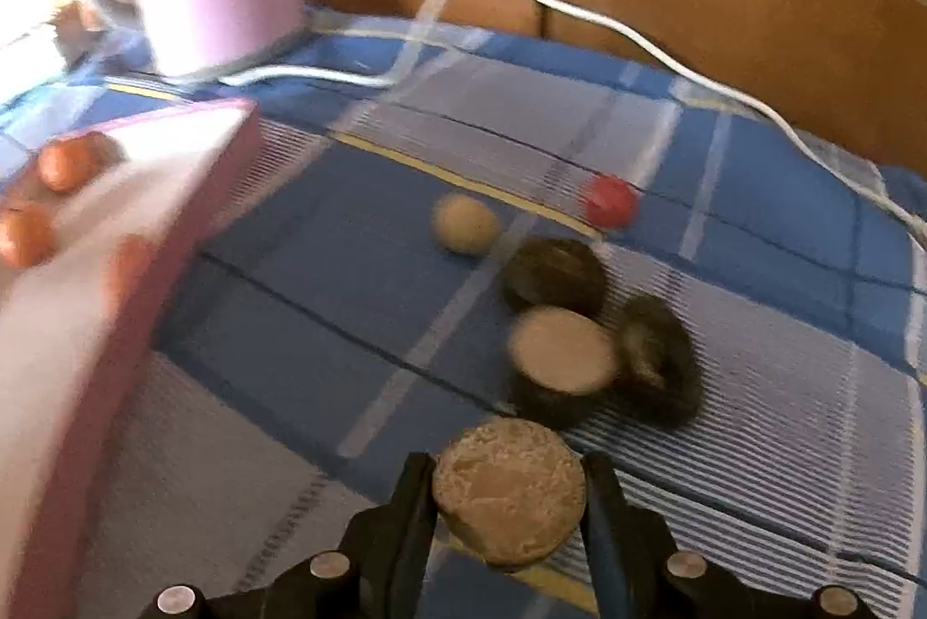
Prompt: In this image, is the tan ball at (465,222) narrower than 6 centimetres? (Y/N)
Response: Y.

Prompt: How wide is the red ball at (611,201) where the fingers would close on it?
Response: Around 2.9 centimetres.

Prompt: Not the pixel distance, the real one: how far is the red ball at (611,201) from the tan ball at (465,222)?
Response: Around 7.2 centimetres.

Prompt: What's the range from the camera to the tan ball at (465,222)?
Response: Around 22.0 centimetres.

